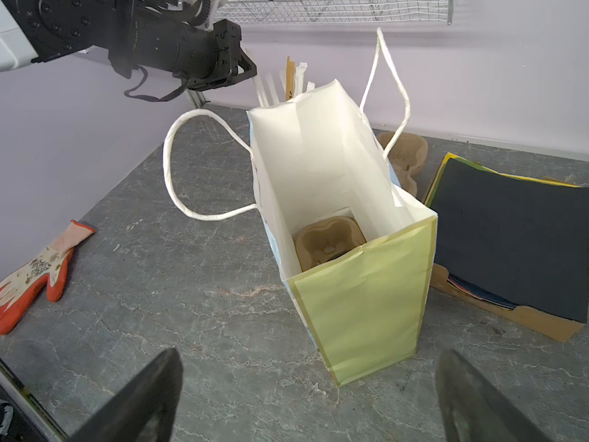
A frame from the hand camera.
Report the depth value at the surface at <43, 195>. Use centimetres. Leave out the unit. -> 72.0
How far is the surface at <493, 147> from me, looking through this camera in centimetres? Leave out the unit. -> 57.3
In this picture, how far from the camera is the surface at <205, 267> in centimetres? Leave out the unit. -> 56.2
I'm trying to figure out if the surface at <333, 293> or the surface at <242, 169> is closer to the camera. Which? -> surface at <333, 293>
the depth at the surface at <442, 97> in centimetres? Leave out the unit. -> 59.7
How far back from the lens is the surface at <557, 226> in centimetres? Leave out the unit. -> 39.8
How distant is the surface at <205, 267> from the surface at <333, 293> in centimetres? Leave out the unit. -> 38.7
